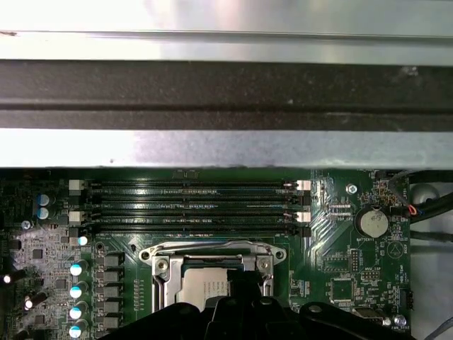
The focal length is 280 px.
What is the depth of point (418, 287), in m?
0.215
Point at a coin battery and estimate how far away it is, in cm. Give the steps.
Pixel: (371, 222)
Edge pixels: (355, 217), (387, 227)
Span in pixels = √((387 - 355)² + (227 - 217)²) = 34 px
True span ≈ 2.3 cm
Distance = focal length × true span / span in pixels = 280 × 2.3 / 34 = 18.9 cm
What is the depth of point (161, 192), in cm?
19.5
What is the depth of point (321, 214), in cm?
19.9
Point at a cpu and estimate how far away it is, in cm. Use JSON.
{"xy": [202, 290], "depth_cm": 18.7}
